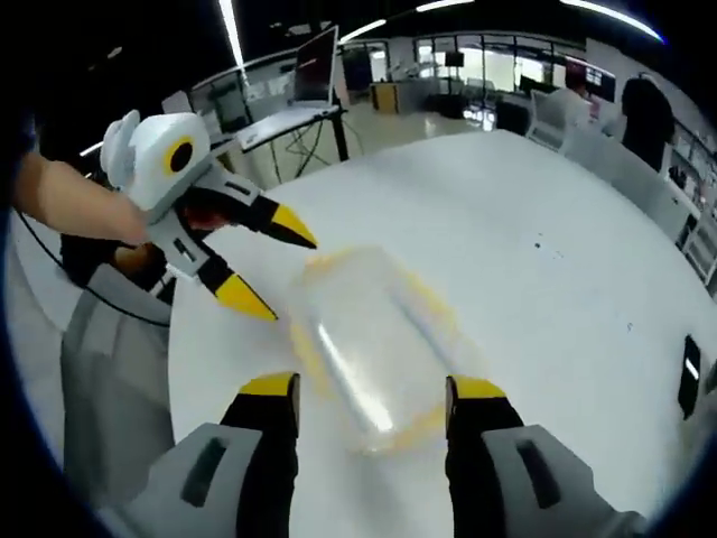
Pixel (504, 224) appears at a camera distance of 341 millimeters.
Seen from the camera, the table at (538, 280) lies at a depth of 259 millimeters.
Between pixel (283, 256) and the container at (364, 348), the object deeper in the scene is pixel (283, 256).
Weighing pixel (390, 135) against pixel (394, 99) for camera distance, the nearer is pixel (390, 135).
